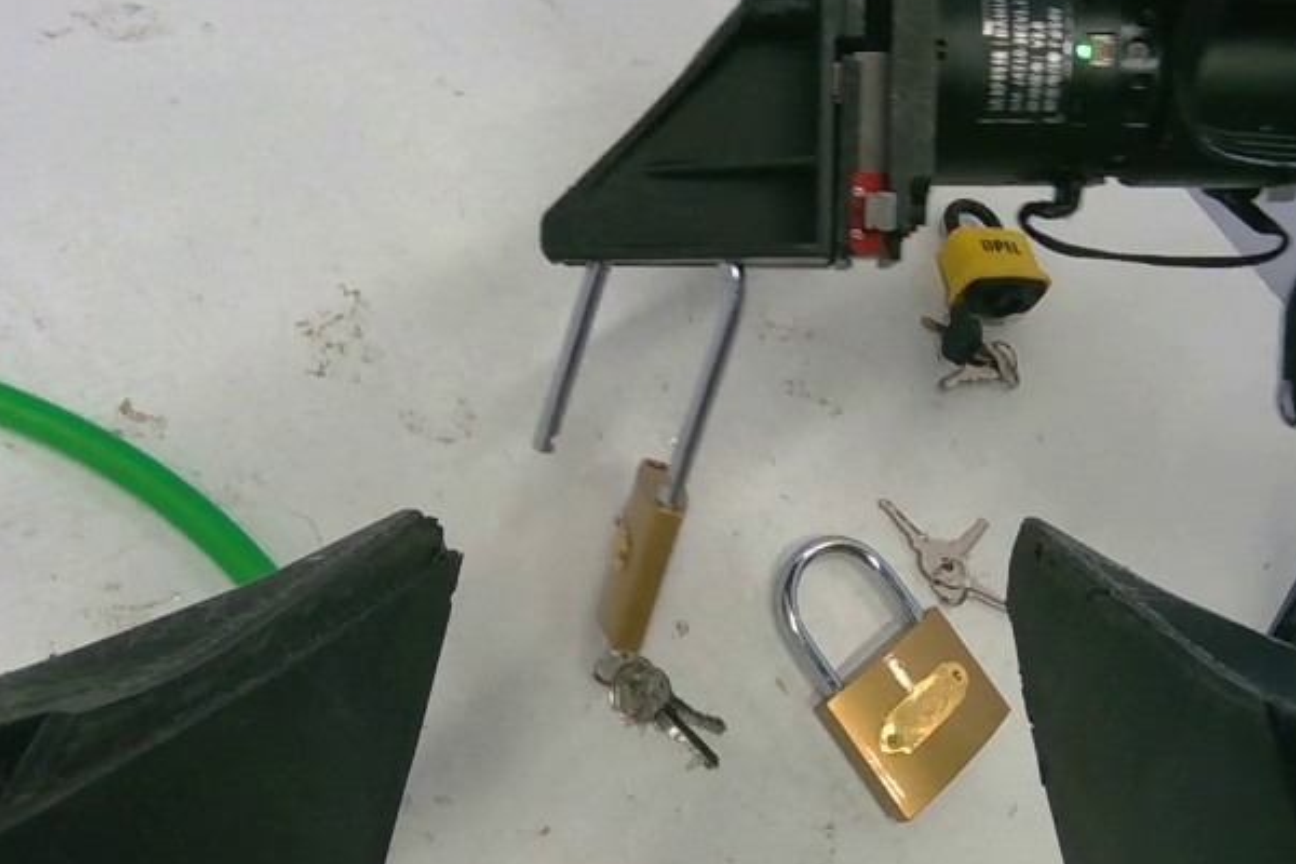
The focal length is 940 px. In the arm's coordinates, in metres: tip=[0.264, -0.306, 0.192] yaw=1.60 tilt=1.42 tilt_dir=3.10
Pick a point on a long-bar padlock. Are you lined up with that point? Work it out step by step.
Long-bar padlock: at (638, 556)
Spot straight below the gripper: (486, 737)
Gap right in the image ≈ 0.036 m
Gap up in the image ≈ 0.058 m
Image right, in the arm's axes = (cos(yaw), sin(yaw)) = (cos(1.60), sin(1.60)) = (-0.029, 1.000)
Image up, in the arm's axes = (-sin(yaw), cos(yaw)) = (-1.000, -0.029)
Move = gap right × image right + gap up × image up = 0.036 × (-0.029, 1.000) + 0.058 × (-1.000, -0.029) = (-0.059, 0.034) m
New position = tip + move = (0.264, -0.306) + (-0.059, 0.034) = (0.205, -0.272) m
Length of the move = √((-0.059)² + 0.034²) = 0.068 m
Lined up (within 0.02 m)? 0.068 ≥ 0.02, so no
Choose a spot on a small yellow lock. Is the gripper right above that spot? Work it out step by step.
Small yellow lock: at (990, 268)
Spot straight below the gripper: (486, 737)
Gap right in the image ≈ 0.198 m
Gap up in the image ≈ 0.231 m
Image right, in the arm's axes = (cos(yaw), sin(yaw)) = (cos(1.60), sin(1.60)) = (-0.029, 1.000)
Image up, in the arm's axes = (-sin(yaw), cos(yaw)) = (-1.000, -0.029)
Move = gap right × image right + gap up × image up = 0.198 × (-0.029, 1.000) + 0.231 × (-1.000, -0.029) = (-0.237, 0.191) m
New position = tip + move = (0.264, -0.306) + (-0.237, 0.191) = (0.027, -0.115) m
Length of the move = √((-0.237)² + 0.191²) = 0.304 m
Lined up (within 0.02 m)? 0.304 ≥ 0.02, so no
